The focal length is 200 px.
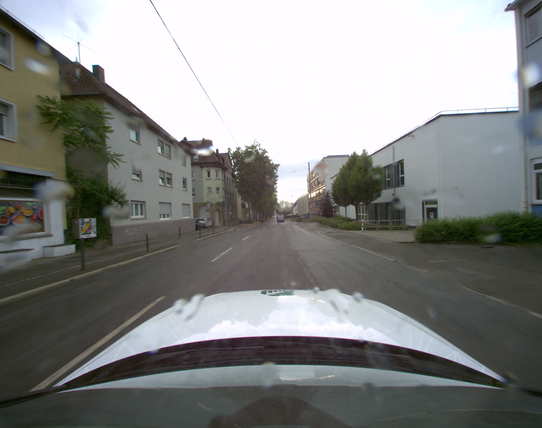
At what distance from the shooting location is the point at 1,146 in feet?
24.9

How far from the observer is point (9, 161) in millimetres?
7816

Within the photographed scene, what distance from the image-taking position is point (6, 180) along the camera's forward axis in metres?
7.77

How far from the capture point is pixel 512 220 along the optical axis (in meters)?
8.77

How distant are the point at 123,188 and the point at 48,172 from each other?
4.91m

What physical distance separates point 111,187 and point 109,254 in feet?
18.1

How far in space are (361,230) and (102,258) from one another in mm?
16780

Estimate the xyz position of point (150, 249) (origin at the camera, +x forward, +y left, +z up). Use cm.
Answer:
(959, 586, -173)

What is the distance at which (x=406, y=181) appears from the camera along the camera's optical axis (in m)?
19.8

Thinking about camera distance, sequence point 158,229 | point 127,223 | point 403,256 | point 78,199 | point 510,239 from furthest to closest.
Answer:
point 158,229 → point 127,223 → point 78,199 → point 510,239 → point 403,256

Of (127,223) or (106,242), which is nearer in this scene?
(106,242)

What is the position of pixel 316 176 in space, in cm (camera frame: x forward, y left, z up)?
(6227, -1273, 1103)

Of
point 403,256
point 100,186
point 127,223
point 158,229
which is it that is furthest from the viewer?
point 158,229

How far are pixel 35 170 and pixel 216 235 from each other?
10.9m

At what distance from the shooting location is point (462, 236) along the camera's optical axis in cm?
905

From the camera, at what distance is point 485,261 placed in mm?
5562

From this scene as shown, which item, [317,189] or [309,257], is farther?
[317,189]

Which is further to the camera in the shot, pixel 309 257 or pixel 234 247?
pixel 234 247

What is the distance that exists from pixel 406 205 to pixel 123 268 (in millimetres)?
22428

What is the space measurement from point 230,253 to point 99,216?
951cm

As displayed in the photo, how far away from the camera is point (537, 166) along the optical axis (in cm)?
937

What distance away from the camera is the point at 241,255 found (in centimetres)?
765

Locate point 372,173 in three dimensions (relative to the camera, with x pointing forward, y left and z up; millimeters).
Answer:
(18910, -9159, 3611)
